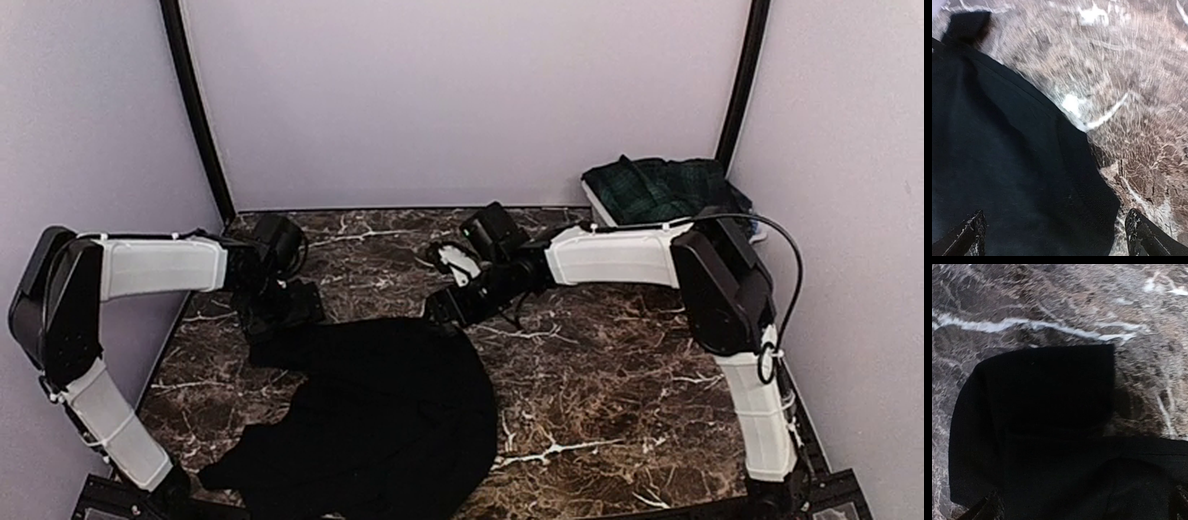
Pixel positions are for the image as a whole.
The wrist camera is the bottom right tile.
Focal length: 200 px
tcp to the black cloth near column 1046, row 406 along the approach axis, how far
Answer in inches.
2.1 inches from the fingertips.
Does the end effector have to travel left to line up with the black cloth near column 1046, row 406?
yep
